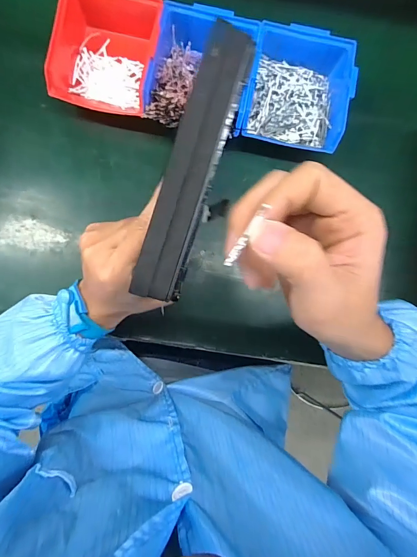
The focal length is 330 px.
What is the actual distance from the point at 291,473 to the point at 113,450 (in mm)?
195

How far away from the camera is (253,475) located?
320mm

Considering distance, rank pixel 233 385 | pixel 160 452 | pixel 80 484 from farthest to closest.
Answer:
pixel 233 385
pixel 160 452
pixel 80 484

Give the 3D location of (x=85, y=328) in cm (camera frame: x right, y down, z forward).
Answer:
(-11.4, 4.6, 30.9)

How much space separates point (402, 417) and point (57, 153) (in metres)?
0.50

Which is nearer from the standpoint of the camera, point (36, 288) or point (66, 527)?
point (66, 527)

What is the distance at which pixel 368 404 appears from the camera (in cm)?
31.6

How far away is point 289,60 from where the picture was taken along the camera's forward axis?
457 mm

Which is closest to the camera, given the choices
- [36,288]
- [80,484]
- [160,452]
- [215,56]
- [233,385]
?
[215,56]

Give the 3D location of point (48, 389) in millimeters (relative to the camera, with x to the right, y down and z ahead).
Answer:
(-160, 112, 334)

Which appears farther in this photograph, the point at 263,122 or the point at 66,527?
the point at 263,122

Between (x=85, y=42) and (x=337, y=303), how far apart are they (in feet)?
1.61

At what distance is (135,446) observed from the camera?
370 mm

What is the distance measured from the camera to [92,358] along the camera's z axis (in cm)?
57.1

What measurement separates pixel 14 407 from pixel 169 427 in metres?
0.17

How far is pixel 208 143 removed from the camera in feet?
0.59

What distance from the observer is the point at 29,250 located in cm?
42.7

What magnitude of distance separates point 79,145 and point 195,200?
33.0 centimetres

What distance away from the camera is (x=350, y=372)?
0.27 meters

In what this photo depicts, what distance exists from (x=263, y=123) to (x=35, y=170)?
306 mm

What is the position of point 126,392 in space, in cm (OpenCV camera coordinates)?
(-12.7, 17.5, 51.2)

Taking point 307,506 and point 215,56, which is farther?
point 307,506

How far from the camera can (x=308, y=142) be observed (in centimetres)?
43.7
